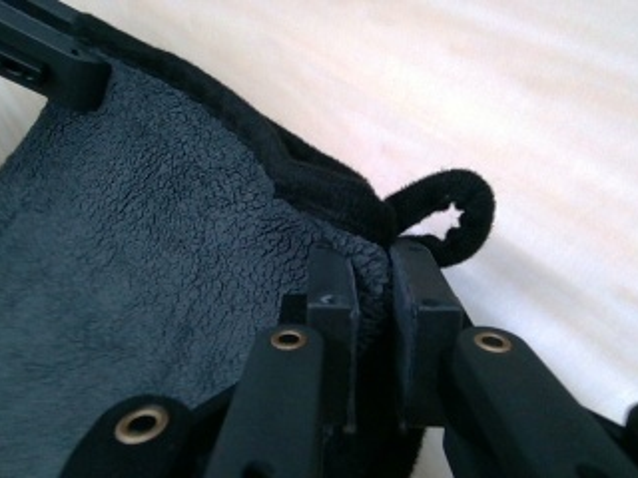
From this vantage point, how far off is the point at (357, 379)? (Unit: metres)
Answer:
about 0.083m
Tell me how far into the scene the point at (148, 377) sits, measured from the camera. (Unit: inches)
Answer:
about 5.2in
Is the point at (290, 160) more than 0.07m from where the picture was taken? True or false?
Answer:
true
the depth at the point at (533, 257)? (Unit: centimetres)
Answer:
about 14.7cm
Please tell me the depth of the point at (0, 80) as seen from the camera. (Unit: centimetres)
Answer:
about 26.8cm
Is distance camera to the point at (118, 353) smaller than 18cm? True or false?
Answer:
true
